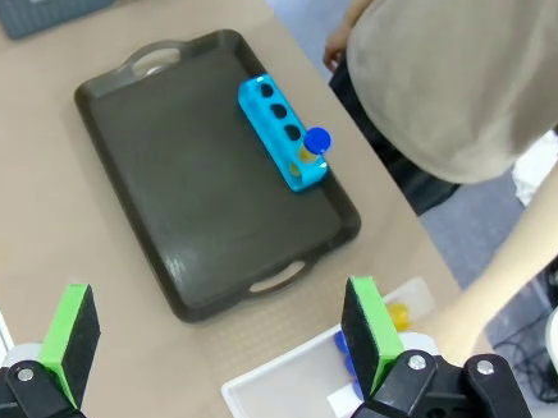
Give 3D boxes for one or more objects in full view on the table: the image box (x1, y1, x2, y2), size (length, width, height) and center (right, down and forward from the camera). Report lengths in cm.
dark brown tray: [76, 31, 360, 321]; [40.2, 28.3, 1.7]; [-9.6, -7.1, 65.4] cm

